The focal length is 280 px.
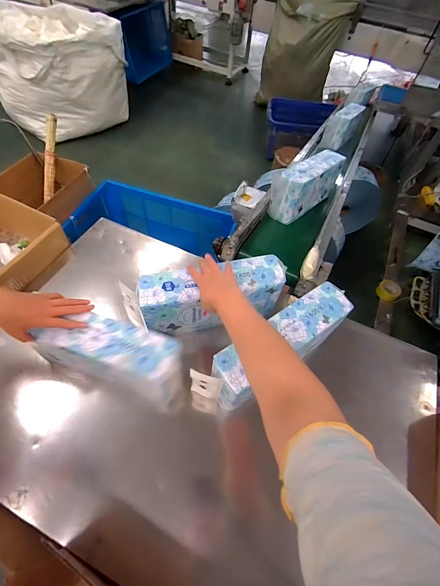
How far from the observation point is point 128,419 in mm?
936

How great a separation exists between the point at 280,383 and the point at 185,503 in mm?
785

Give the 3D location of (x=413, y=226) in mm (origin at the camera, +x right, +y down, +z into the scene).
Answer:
(1395, -482, 2011)

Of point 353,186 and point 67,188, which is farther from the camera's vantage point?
point 353,186

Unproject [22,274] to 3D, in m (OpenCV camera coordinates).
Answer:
(-0.535, -0.050, 0.756)

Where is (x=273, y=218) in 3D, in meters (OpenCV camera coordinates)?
(0.191, -0.266, 1.000)

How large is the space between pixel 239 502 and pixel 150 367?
578mm

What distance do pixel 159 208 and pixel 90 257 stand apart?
86.7 centimetres

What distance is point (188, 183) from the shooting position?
2633 mm

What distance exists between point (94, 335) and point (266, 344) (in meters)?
0.358

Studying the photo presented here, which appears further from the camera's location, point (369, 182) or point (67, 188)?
point (369, 182)

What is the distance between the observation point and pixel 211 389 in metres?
0.615

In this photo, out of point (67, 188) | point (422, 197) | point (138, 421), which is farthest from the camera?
point (422, 197)

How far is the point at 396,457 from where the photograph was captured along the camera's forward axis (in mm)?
641

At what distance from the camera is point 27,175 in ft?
4.859

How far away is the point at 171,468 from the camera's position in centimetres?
92.3

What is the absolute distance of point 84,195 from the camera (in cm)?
147.5

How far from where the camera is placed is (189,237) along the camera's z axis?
171.0 cm

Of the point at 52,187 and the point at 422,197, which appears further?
the point at 422,197

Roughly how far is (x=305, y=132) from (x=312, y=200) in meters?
1.574

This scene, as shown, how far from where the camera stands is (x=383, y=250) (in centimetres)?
187.7

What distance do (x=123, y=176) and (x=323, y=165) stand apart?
6.636ft

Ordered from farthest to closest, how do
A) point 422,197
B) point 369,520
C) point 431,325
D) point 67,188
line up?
1. point 422,197
2. point 431,325
3. point 67,188
4. point 369,520
